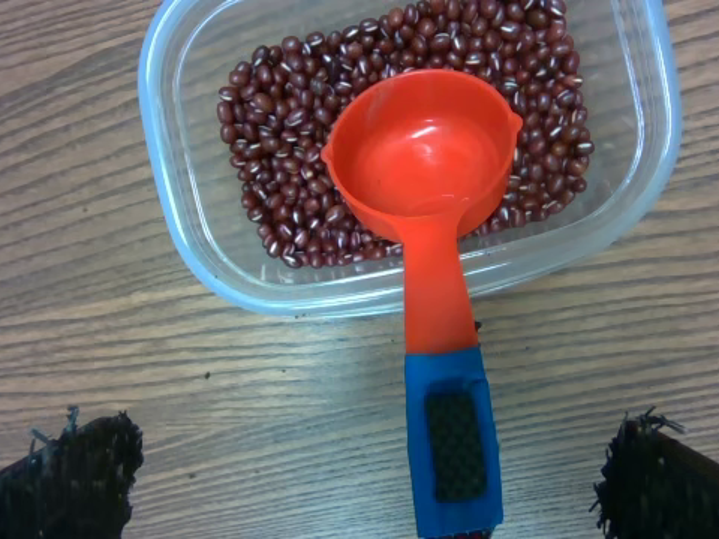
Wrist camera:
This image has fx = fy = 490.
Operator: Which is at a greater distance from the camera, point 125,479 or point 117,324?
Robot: point 117,324
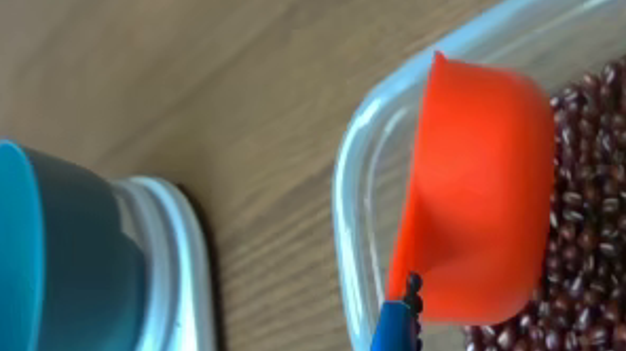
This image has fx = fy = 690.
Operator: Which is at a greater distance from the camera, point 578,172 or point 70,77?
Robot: point 70,77
